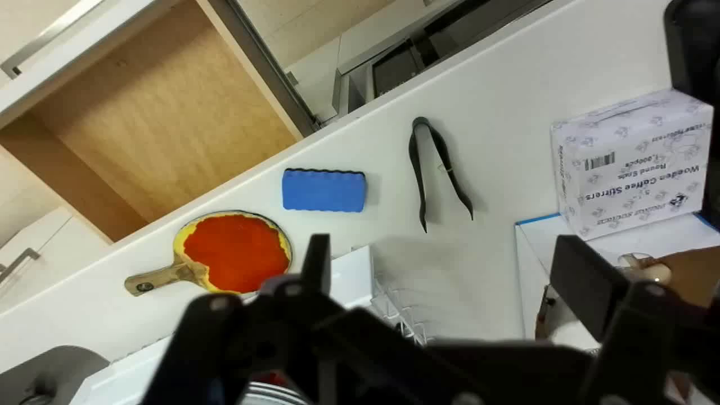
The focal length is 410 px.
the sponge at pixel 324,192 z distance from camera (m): 0.525
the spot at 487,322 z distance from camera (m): 0.715
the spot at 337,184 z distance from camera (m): 0.522
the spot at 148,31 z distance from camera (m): 0.586
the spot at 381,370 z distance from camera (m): 0.080
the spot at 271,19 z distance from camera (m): 1.257
